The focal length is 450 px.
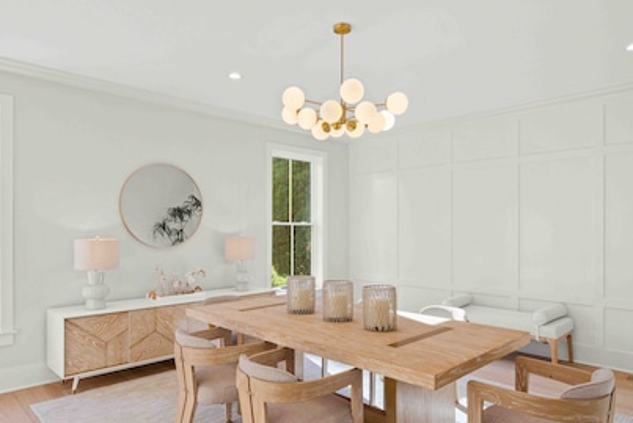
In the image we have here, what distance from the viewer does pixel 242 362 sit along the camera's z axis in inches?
80.1

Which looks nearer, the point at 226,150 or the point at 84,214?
the point at 84,214

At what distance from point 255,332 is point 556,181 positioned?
369 cm

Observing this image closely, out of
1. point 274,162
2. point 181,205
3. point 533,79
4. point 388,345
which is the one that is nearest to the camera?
point 388,345

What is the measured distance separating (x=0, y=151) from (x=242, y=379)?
3081mm

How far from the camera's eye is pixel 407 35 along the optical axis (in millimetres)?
3119

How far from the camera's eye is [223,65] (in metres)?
3.73

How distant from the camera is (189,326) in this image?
3992mm

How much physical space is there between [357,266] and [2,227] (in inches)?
169

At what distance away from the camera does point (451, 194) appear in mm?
5439

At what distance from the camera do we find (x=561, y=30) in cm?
307

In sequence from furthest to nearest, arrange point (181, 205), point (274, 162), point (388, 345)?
point (274, 162) → point (181, 205) → point (388, 345)

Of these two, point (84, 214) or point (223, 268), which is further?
point (223, 268)

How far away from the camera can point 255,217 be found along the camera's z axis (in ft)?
18.0

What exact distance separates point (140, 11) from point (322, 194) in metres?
3.79

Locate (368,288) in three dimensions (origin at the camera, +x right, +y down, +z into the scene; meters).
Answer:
(0.28, 0.43, 2.43)

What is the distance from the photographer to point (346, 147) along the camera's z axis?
6.62 meters

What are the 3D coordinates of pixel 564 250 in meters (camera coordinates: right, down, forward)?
(2.56, 0.41, 4.57)

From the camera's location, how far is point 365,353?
6.57 feet

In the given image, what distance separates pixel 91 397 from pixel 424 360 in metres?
2.92

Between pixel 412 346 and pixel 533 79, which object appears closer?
pixel 412 346

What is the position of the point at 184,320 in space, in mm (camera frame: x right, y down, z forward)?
(-1258, 1041, 4215)

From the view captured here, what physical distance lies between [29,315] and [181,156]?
81.6 inches
